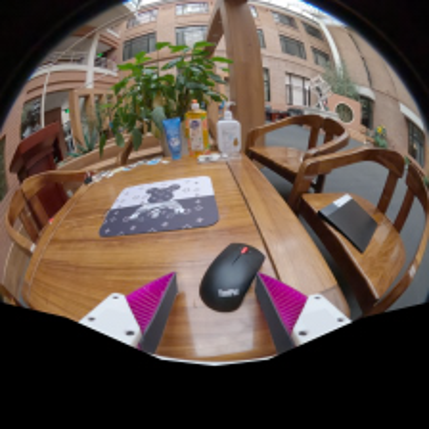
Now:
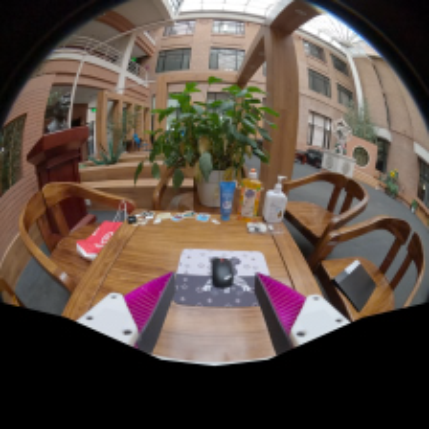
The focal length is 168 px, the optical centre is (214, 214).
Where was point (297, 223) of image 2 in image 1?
[272, 163]
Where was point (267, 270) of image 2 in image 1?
[211, 191]
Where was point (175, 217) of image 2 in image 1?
[127, 168]
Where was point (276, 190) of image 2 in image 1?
[226, 117]
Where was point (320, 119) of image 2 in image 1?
[298, 80]
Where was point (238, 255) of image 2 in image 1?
[179, 182]
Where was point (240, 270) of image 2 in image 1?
[177, 194]
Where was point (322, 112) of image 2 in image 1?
[299, 72]
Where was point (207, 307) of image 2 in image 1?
[129, 235]
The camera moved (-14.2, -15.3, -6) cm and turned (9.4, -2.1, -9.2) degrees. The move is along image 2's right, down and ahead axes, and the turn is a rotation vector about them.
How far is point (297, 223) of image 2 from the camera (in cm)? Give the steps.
Same point in image 1: (272, 163)
Lens distortion: too large to triangulate
Depth: about 108.7 cm
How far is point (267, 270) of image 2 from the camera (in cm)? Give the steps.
Same point in image 1: (211, 191)
Lens distortion: too large to triangulate
Depth: about 45.0 cm
